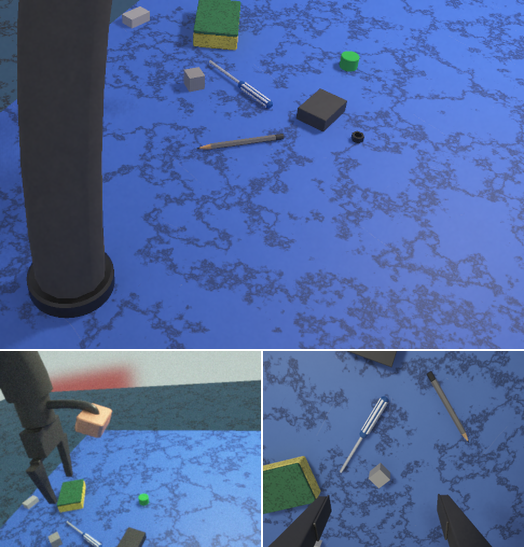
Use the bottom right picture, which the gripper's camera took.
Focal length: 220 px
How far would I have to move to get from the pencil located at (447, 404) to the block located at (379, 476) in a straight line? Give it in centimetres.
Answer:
15 centimetres.
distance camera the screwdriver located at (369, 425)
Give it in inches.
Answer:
13 inches.
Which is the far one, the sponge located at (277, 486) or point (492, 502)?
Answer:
Point (492, 502).
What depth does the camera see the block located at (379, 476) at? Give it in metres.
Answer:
0.34 metres.
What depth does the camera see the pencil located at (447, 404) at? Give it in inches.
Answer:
12 inches.
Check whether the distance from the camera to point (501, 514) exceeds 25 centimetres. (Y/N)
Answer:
Y.
